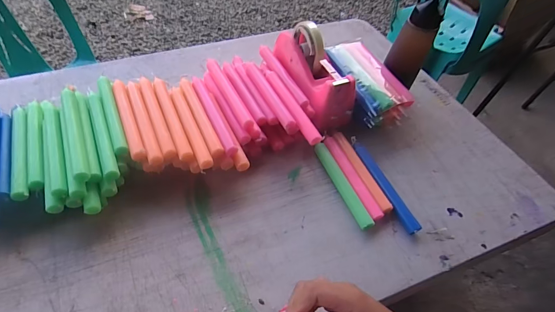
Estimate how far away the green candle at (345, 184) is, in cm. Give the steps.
Edges: (316, 144), (369, 228)
Actual span ≈ 14.9 cm
Span in pixels = √((369 − 316)² + (228 − 144)²) = 99 px
Focal length ≈ 320 px
Depth = focal length × actual span / span in pixels = 320 × 14.9 / 99 = 48.2 cm
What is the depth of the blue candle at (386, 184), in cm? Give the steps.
Edges: (351, 139), (417, 232)
Actual span ≈ 17.0 cm
Span in pixels = √((417 − 351)² + (232 − 139)²) = 114 px
Depth = focal length × actual span / span in pixels = 320 × 17.0 / 114 = 47.7 cm
